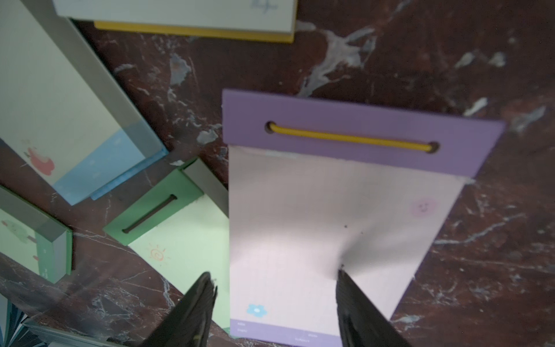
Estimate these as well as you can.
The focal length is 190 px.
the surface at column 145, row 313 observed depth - 0.237 m
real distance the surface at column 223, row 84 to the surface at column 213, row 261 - 0.104 m
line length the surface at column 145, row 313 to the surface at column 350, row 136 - 0.302 m
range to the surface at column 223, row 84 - 0.091 m
